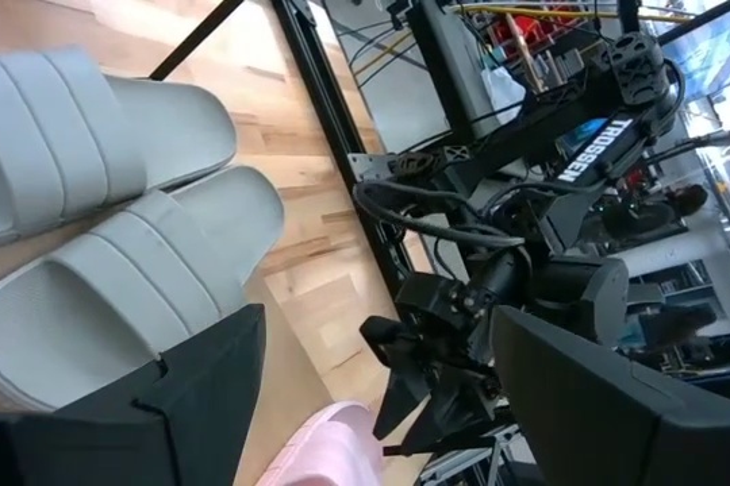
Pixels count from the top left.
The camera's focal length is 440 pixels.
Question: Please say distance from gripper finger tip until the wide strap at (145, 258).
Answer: 0.186 metres

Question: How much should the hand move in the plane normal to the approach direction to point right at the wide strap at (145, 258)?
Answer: Left: 0.122 metres; down: 0.036 metres

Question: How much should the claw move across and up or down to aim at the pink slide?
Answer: Left: 0.020 metres; down: 0.219 metres

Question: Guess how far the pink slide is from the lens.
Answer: 0.346 metres

